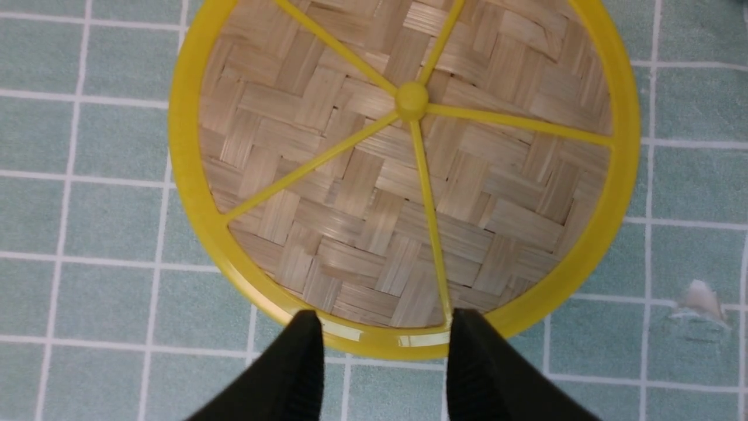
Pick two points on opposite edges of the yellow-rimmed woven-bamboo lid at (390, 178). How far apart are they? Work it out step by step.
Real size ≈ 21.7 cm
Endpoints: (176, 178), (633, 178)
Apparent size = 633 - 176 = 457 px
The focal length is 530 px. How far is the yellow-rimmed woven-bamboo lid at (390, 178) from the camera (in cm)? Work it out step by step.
Depth = focal length × real size / apparent size = 530 × 21.7 / 457 = 25.2 cm
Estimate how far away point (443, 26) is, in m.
0.256
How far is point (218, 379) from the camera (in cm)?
25.3
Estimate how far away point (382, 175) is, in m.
0.249
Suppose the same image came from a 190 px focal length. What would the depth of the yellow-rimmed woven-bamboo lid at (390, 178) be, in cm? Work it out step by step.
Depth = focal length × real size / apparent size = 190 × 21.7 / 457 = 9.0 cm
